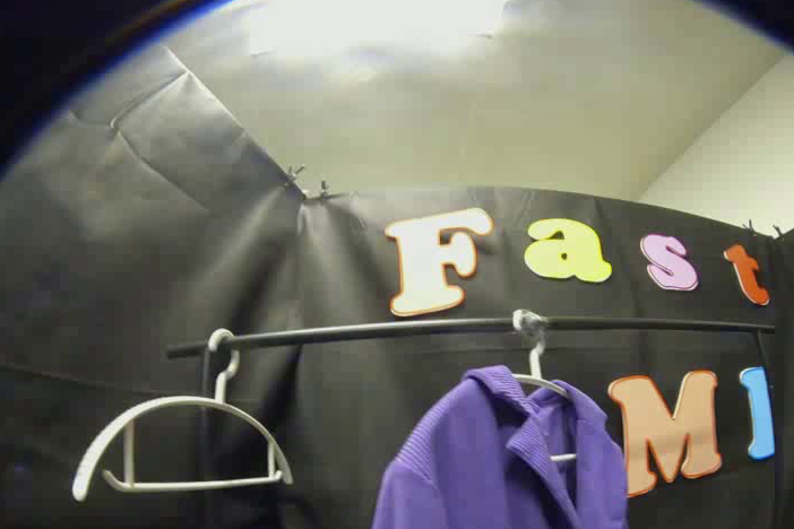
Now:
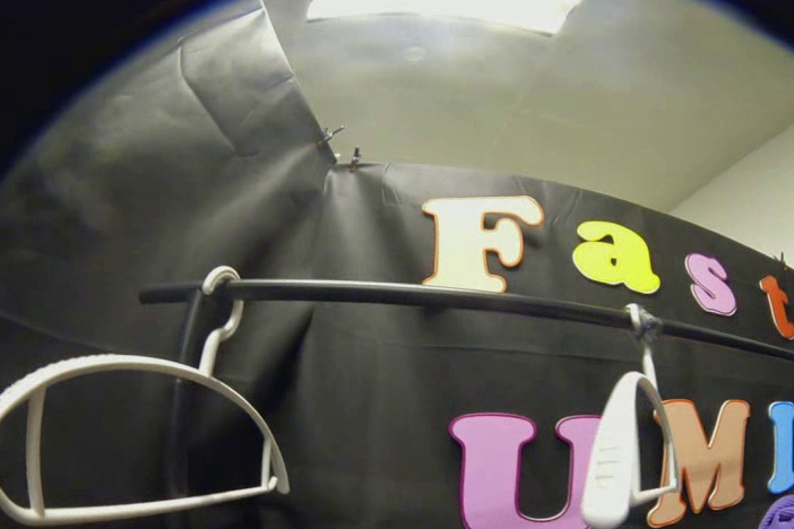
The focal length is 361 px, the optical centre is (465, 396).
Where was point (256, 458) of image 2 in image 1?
[264, 455]
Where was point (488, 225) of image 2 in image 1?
[444, 240]
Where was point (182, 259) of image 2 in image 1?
[189, 315]
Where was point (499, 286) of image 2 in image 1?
[457, 296]
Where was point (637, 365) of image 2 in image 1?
[591, 350]
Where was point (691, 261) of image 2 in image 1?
[647, 243]
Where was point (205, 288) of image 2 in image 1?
[210, 347]
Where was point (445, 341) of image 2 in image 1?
[416, 349]
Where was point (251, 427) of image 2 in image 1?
[260, 433]
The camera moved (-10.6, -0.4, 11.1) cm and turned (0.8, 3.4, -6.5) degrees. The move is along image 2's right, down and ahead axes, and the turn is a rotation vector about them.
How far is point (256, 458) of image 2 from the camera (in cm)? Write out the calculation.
Match in image 1: (264, 455)
Lens distortion: too large to triangulate
Estimated depth ≈ 48.4 cm
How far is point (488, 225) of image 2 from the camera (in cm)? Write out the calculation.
Match in image 1: (444, 240)
Lens distortion: too large to triangulate
Estimated depth ≈ 74.4 cm
